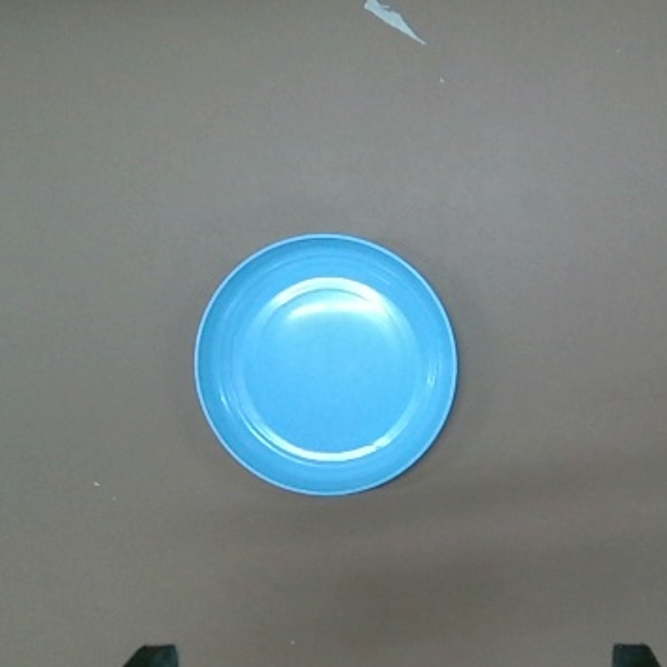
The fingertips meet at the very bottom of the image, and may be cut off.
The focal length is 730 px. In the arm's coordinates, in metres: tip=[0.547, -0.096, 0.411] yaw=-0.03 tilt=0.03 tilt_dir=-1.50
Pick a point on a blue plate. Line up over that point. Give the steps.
Blue plate: pixel (327, 339)
Going straight down, the gripper lands at: (429, 404)
Error right in the picture ≈ -0.079 m
Error up in the picture ≈ 0.051 m
Picture right, in the arm's axes = (cos(yaw), sin(yaw)) = (cos(-0.03), sin(-0.03)) = (1.000, -0.030)
Picture up, in the arm's axes = (-sin(yaw), cos(yaw)) = (0.030, 1.000)
Move = error right × picture right + error up × picture up = -0.079 × (1.000, -0.030) + 0.051 × (0.030, 1.000) = (-0.077, 0.053) m
Goal = tip + move = (0.547, -0.096) + (-0.077, 0.053) = (0.470, -0.043) m
Length of the move = √((-0.077)² + 0.053²) = 0.093 m
Already lined up (within 0.02 m)? 0.093 ≥ 0.02, so no
